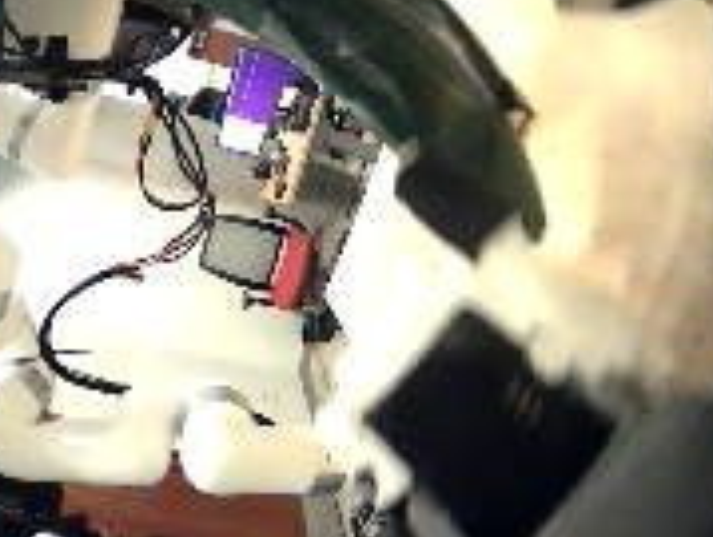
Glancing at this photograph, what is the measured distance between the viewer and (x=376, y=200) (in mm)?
653

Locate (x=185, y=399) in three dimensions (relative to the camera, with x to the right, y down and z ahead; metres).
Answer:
(-0.226, 0.192, 0.357)

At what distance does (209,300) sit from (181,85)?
8.681ft

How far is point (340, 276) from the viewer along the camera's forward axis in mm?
715

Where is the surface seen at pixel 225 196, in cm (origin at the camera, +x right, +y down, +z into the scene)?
(-108.0, -61.0, 232.1)

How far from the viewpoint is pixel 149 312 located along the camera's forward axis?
182.2 centimetres

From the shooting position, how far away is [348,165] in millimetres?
2543

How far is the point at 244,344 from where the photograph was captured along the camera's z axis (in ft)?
7.148

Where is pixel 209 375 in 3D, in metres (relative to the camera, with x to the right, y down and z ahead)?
(-0.981, 0.781, 1.874)

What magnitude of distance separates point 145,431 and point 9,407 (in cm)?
17.2

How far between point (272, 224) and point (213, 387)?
5.265 ft

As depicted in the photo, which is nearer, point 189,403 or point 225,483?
point 225,483

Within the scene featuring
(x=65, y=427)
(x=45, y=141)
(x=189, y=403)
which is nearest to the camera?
(x=45, y=141)

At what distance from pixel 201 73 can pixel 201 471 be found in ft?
12.772

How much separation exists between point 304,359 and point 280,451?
83.10 inches

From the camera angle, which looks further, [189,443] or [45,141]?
[189,443]

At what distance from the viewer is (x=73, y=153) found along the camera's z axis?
0.687ft

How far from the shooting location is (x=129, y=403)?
292 mm

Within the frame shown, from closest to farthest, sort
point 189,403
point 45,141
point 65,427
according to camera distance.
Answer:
point 45,141 → point 65,427 → point 189,403

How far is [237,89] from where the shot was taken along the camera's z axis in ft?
4.984

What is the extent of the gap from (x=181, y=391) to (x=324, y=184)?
2.328 metres

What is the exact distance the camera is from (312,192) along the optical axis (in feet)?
8.174
